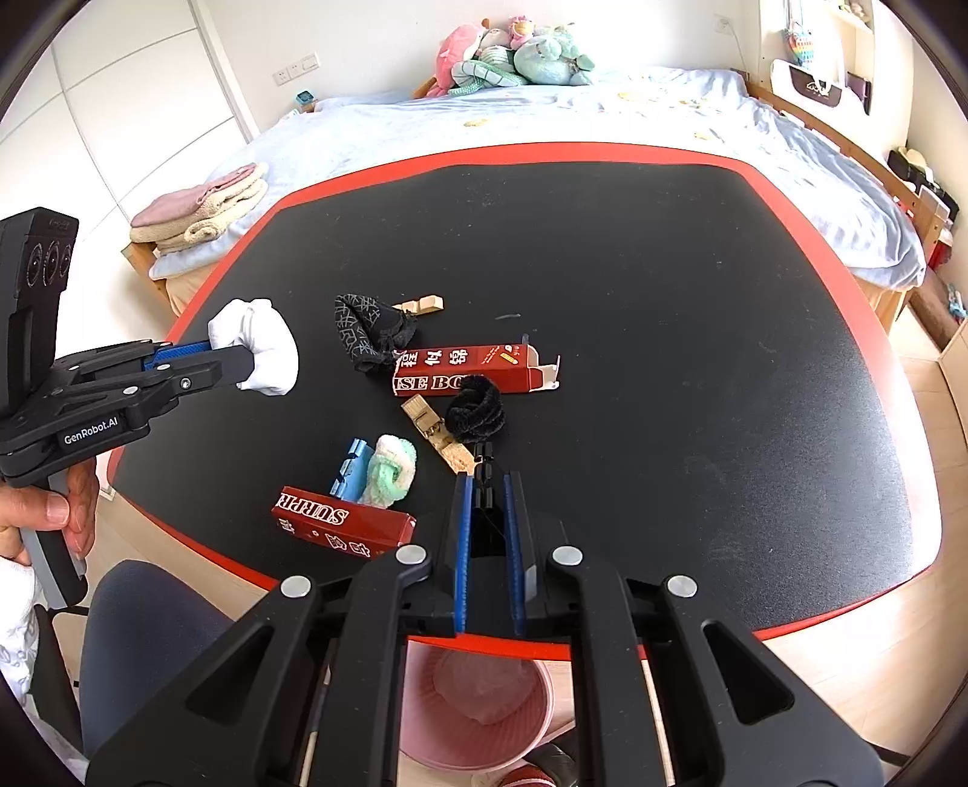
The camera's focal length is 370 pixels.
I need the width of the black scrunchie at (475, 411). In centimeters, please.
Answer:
2.8 centimeters
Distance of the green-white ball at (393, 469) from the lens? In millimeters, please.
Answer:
168 millimeters
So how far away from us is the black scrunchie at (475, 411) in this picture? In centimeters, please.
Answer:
17.2 centimeters
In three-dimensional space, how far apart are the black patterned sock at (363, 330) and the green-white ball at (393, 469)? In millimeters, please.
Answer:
76 millimeters
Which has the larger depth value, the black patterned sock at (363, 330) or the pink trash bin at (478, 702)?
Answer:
the pink trash bin
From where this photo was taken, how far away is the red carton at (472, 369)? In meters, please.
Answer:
0.194 meters
